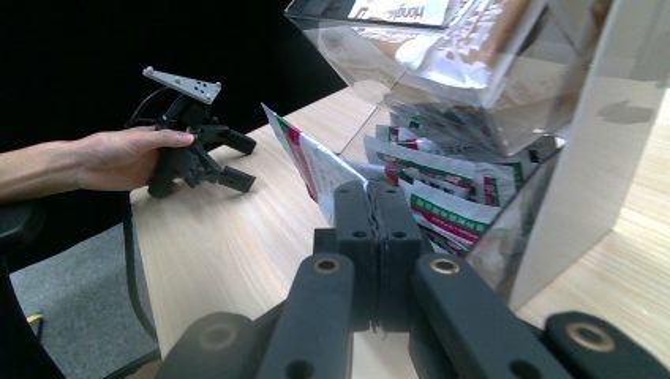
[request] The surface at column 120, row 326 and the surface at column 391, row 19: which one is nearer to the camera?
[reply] The surface at column 391, row 19, it seems.
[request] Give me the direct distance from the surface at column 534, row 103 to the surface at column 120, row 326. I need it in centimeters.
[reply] About 142.3 centimeters.
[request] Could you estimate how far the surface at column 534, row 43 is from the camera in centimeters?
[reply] The depth is 13.5 centimeters.
